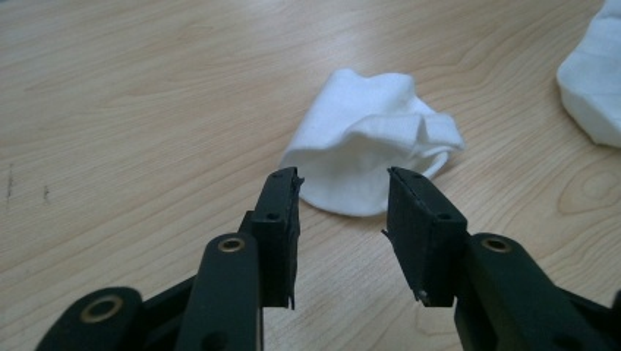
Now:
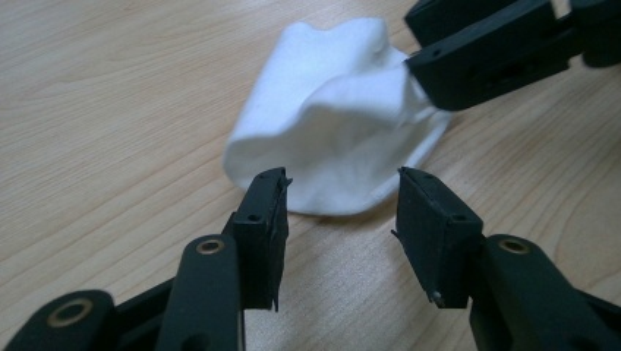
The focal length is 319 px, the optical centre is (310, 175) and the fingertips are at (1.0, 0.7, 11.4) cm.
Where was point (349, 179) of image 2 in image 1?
[365, 191]
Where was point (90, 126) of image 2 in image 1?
[154, 132]
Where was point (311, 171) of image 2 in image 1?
[339, 182]
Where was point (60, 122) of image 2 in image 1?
[130, 127]
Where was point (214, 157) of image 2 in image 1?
[253, 163]
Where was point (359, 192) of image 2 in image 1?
[369, 201]
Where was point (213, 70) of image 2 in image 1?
[251, 96]
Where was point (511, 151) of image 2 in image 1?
[494, 183]
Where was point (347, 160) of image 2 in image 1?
[365, 178]
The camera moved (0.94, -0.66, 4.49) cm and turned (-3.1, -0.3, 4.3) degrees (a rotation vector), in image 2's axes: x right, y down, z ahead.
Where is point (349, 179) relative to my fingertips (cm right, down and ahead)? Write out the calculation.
In image 1: (365, 191)
Lens distortion: small, but there's too little parallax to triangulate reliably
Estimated depth ≈ 11.9 cm
Right of the camera = (x - centre x) · depth / focal length = (349 - 310) · 11.9 / 319 = 1.5 cm
Down from the camera = (y - centre y) · depth / focal length = (179 - 175) · 11.9 / 319 = 0.1 cm
Offset = (right, down, depth) - fingertips = (1.5, 0.1, 11.9) - (1.0, 0.7, 11.4) = (0.5, -0.6, 0.5) cm
If I closed now, would that point be between the fingertips? maybe
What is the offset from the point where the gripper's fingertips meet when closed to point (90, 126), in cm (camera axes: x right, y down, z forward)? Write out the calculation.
In image 1: (154, 132)
Lens distortion: small
Without the rotation = (154, 132) rotated by (3.1, 0.3, -4.3) degrees = (151, 126)
Parallax in x = 151 - 90 = 61 px
Pixels from centre = 151 - 310 = -159 px
Depth = (focal length · move right - pixels from centre · move ahead) / parallax = (319 · 0.94 - (-159) · 4.49) / 61 = (299.86 - (-713.91)) / 61 = 1013.77 / 61 = 16.6 cm
Right of the camera ≈ -11.6 cm
Down from the camera ≈ -2.6 cm
Offset = (right, down, depth) - fingertips = (-11.6, -2.6, 16.6) - (1.0, 0.7, 11.4) = (-12.6, -3.3, 5.2) cm
If I closed now, would that point be between the fingertips? no
